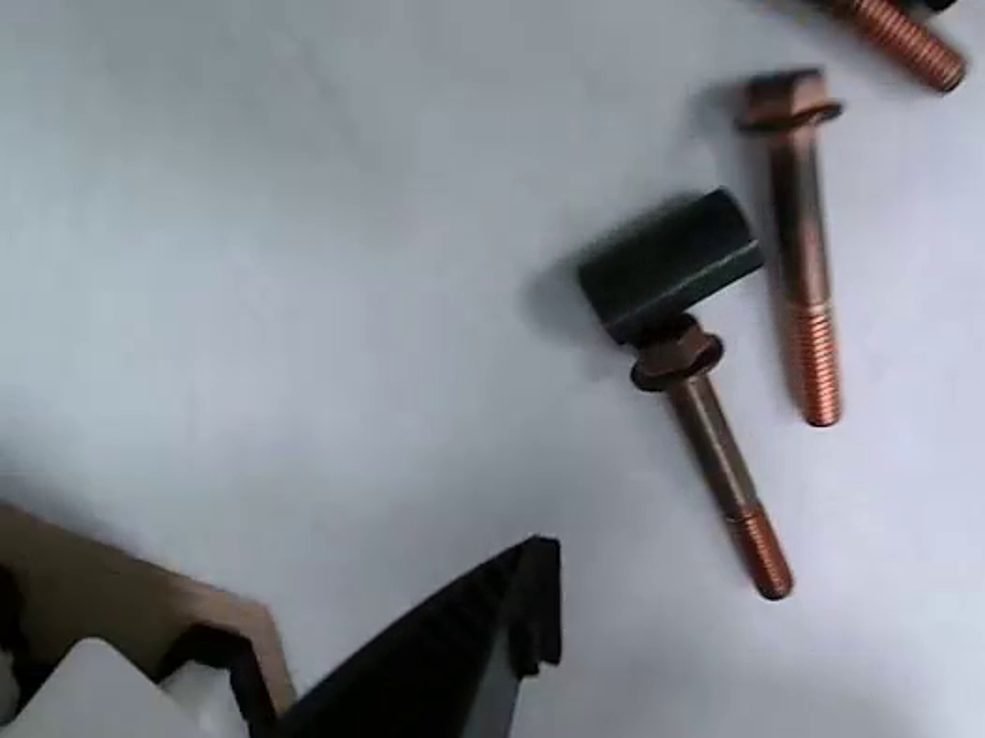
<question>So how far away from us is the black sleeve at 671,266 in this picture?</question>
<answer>About 17.0 cm.</answer>
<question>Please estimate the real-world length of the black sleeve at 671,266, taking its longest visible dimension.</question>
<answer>About 3.6 cm.</answer>
